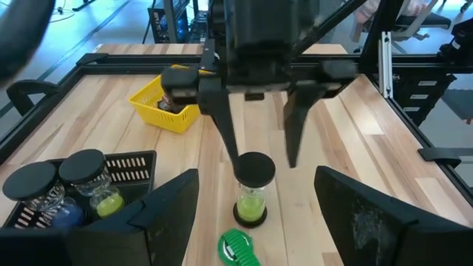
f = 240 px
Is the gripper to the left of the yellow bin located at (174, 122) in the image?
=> Nope
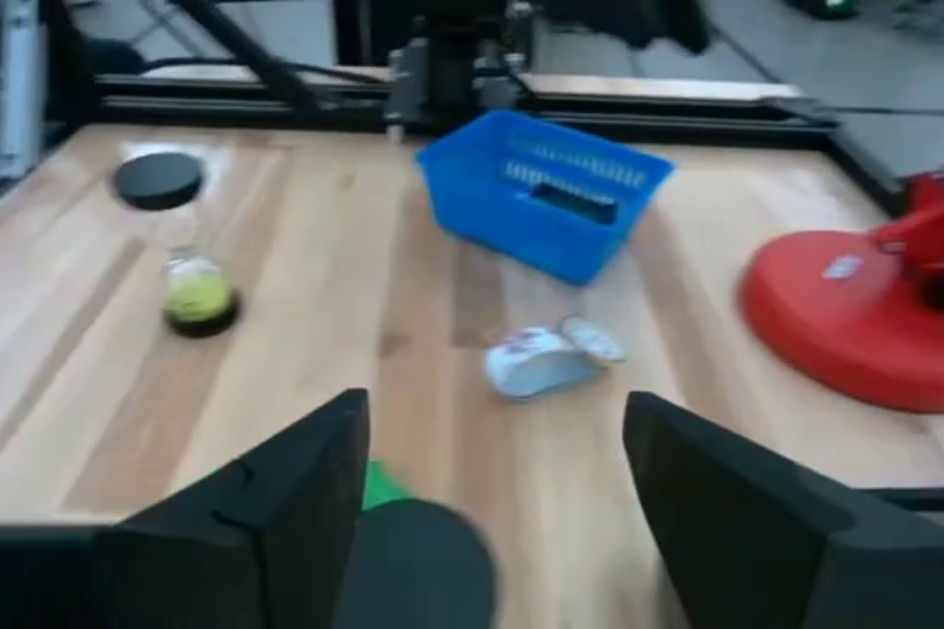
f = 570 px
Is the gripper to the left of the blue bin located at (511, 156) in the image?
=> Yep
